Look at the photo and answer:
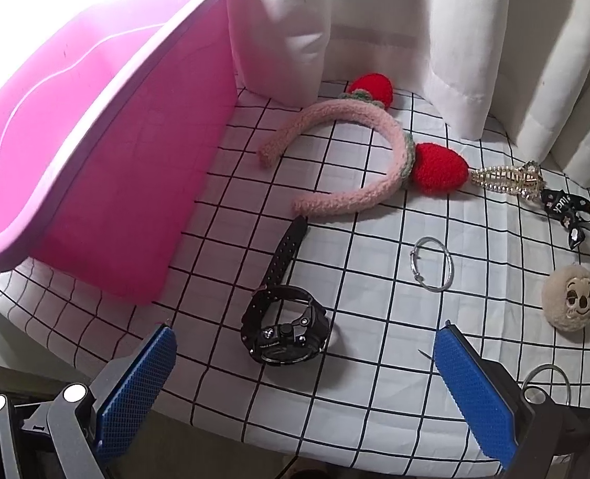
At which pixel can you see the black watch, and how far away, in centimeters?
(288, 326), 22.2 centimeters

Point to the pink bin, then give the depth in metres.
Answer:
(86, 137), 0.136 metres

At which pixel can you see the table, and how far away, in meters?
(490, 210), 0.307 meters

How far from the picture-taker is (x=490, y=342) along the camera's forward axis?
247 millimetres

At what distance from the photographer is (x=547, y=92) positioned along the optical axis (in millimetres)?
243

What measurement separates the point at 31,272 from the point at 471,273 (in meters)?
0.517

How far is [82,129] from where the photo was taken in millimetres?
137

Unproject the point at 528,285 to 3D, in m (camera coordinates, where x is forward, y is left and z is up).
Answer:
(0.266, -0.240, -0.048)

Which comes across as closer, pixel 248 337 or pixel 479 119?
pixel 248 337

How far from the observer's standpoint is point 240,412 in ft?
0.788

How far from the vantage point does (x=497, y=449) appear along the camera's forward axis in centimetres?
5.8

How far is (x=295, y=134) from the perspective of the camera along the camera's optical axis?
358 mm

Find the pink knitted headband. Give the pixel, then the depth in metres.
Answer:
(358, 158), 0.349 metres

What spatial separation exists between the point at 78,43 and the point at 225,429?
491 mm

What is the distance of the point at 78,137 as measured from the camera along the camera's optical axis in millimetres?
134

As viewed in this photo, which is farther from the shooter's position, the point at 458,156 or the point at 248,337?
the point at 458,156

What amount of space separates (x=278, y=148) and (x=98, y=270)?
0.226 metres

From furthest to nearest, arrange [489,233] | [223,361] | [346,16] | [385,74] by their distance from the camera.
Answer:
[385,74] → [346,16] → [489,233] → [223,361]

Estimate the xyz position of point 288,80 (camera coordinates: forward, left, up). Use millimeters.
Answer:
(362, 9, 194)

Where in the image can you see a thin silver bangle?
(430, 263)

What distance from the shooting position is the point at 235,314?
11.07 inches

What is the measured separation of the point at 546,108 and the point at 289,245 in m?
0.326
